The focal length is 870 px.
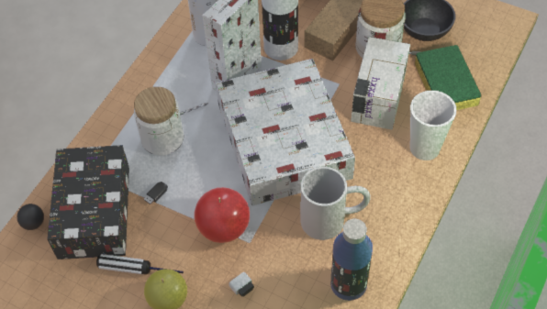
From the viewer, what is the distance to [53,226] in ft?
4.110

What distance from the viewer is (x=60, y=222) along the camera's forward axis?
1.256m

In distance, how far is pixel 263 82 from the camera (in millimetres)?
1394

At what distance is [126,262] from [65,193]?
13.7 cm

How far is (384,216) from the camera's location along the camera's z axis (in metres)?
1.325

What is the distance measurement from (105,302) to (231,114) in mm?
346

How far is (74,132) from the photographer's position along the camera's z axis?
2354 mm

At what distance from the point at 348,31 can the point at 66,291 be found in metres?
0.637

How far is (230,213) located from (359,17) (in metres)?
0.414

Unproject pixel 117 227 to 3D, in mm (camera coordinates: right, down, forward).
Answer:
(-225, 106, 1249)

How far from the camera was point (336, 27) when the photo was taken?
1481mm

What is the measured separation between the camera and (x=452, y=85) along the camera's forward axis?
142.5 cm

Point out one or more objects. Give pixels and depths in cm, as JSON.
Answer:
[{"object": "screwdriver", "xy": [126, 264], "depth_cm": 126.5}, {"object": "jar", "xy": [158, 120], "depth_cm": 131.5}, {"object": "ball", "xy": [30, 216], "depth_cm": 129.5}]

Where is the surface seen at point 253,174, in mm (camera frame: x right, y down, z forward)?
(-29, 30, 1299)

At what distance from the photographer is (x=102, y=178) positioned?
1.296 metres
